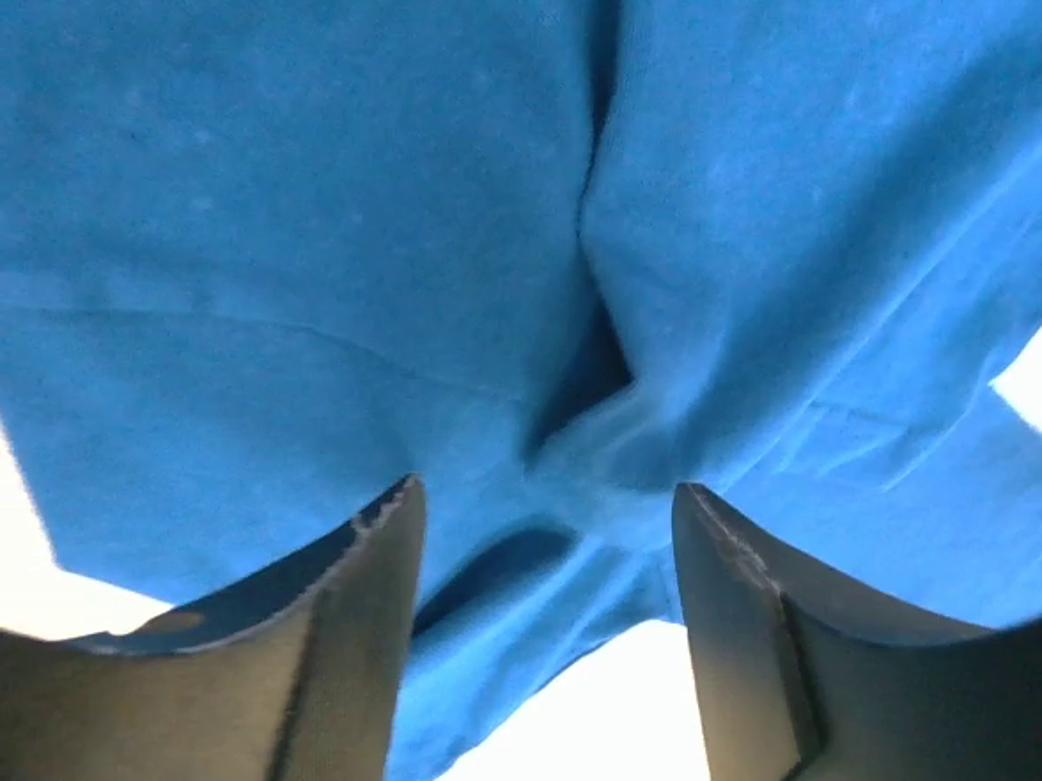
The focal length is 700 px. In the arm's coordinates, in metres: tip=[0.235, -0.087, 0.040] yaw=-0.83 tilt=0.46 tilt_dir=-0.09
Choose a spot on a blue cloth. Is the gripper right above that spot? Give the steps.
Blue cloth: pixel (569, 248)
Going straight down, the gripper lands at: (514, 426)
Gap right in the picture: about 0.014 m
Gap up in the picture: about 0.044 m
Picture right, in the arm's axes = (cos(yaw), sin(yaw)) = (cos(-0.83), sin(-0.83)) = (0.675, -0.738)
Picture up, in the arm's axes = (-sin(yaw), cos(yaw)) = (0.738, 0.675)
Move = gap right * picture right + gap up * picture up = 0.014 * (0.675, -0.738) + 0.044 * (0.738, 0.675) = (0.042, 0.019) m
Goal = tip + move = (0.235, -0.087) + (0.042, 0.019) = (0.277, -0.068) m
Length of the move = sqrt(0.042^2 + 0.019^2) = 0.046 m
Lined up (within 0.02 m)? 0.046 >= 0.02, so no
